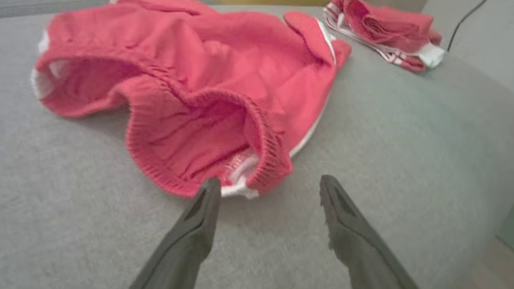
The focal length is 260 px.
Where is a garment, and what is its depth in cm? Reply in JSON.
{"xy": [195, 83], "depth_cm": 16.0}
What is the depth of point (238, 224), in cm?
14.9
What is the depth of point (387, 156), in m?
0.220
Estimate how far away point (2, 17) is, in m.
0.373
